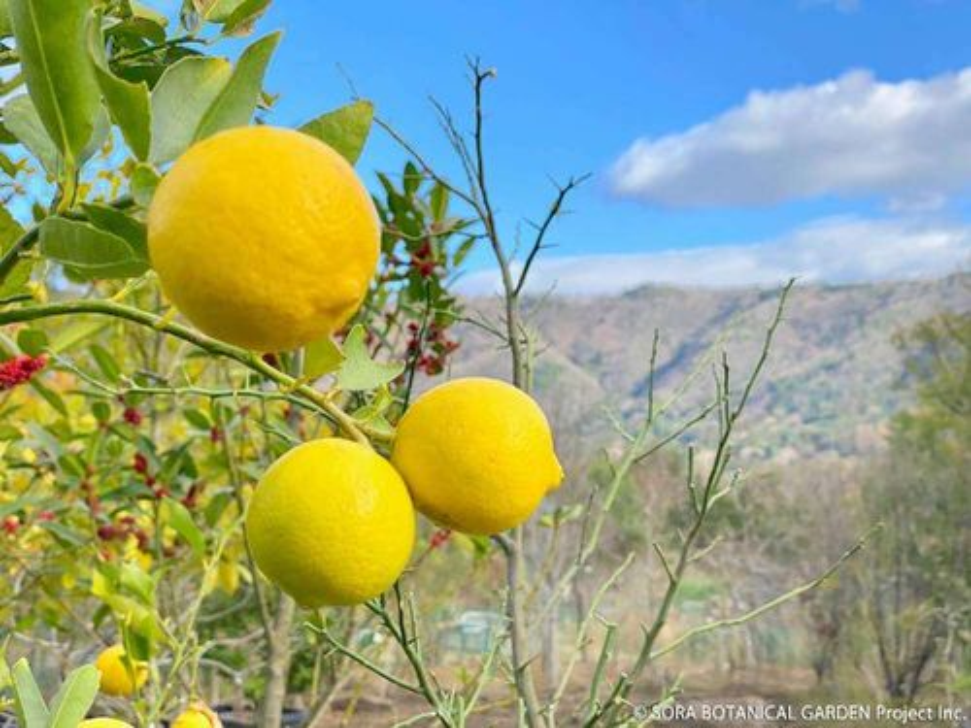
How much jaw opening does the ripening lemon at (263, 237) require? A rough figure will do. About 70 millimetres.
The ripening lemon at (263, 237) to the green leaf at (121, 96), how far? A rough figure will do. About 67 millimetres.
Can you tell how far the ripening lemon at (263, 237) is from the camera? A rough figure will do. About 502 millimetres.
